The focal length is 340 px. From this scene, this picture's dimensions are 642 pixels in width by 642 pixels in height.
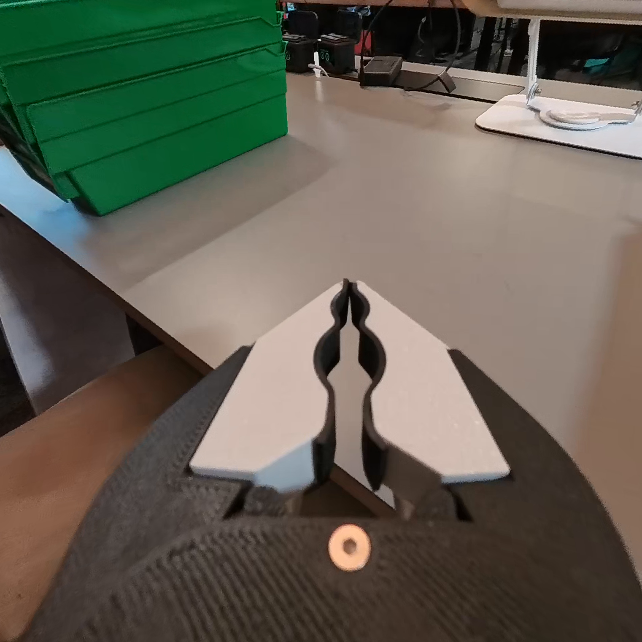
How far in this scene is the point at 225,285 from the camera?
0.276 metres

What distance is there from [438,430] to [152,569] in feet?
0.175

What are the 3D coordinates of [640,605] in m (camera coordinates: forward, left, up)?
(0.045, -0.045, -0.040)

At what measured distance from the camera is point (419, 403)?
77 mm

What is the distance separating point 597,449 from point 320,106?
58.6cm

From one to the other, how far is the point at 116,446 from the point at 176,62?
1.189 feet

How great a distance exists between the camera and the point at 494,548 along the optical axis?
49 millimetres

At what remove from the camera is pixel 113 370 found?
40.2cm

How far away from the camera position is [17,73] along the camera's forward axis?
10.59 inches

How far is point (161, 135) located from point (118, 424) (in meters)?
0.289

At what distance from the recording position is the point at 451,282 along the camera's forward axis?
0.829ft

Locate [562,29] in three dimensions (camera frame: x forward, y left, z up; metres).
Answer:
(1.534, -1.199, 1.440)

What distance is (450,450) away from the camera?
66 millimetres

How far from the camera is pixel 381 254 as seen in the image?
283mm

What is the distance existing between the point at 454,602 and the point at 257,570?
0.027 meters

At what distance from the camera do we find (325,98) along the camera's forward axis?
22.78 inches

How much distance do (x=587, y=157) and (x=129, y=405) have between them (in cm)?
56.5

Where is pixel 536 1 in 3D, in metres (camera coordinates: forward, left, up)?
(0.322, -0.223, 0.330)
